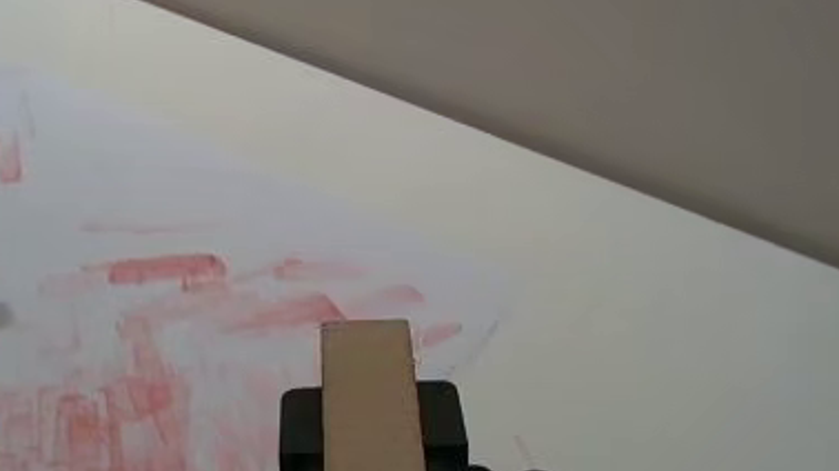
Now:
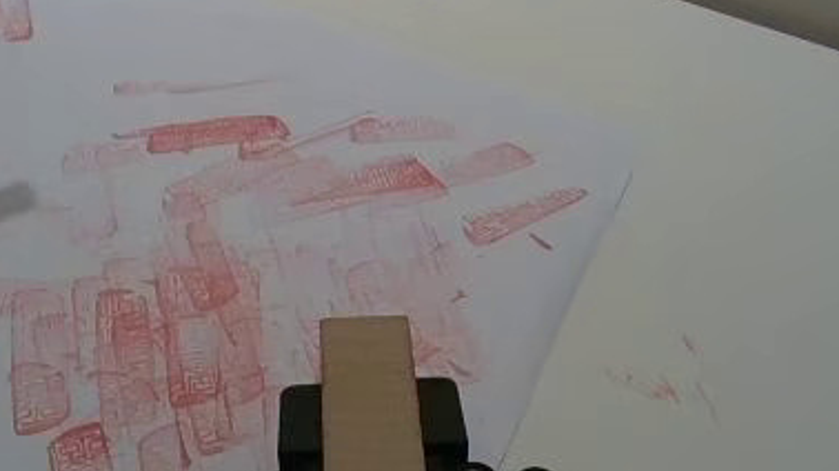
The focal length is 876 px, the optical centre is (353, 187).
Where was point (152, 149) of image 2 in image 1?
[112, 280]
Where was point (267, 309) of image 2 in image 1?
[194, 416]
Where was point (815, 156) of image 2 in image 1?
[656, 302]
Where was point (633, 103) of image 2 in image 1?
[512, 252]
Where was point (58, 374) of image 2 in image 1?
[23, 462]
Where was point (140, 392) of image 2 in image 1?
out of view
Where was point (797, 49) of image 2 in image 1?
[655, 210]
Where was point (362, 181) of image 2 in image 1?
[281, 312]
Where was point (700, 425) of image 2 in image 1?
out of view
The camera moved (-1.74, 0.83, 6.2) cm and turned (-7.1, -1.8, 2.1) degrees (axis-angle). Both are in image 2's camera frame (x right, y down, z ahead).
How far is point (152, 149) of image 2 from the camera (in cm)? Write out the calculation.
In image 1: (112, 280)
Lens distortion: small
Corrected for the turn = (112, 280) rotated by (7.1, 1.8, -2.1) degrees = (144, 179)
Disparity in y = 179 − 149 = 30 px
Pixels from centre = 179 − 187 = -8 px
Depth = (focal length × move down − pixels from centre × move ahead) ÷ disparity = (876 × 0.83 − (-8) × 6.2) ÷ 30 = (727.08 − (-49.6)) ÷ 30 = 776.68 ÷ 30 = 25.9 cm
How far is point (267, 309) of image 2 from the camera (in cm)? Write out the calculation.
In image 1: (194, 416)
Lens distortion: small
Corrected for the turn = (194, 416) rotated by (7.1, 1.8, -2.1) degrees = (232, 307)
Disparity in x = 232 − 267 = -35 px
Pixels from centre = 232 − 353 = -121 px
Depth = (focal length × move right − pixels from centre × move ahead) ÷ disparity = (876 × (-1.74) − (-121) × 6.2) ÷ (-35) = (-1524.24 − (-750.2)) ÷ (-35) = -774.04 ÷ (-35) = 22.1 cm
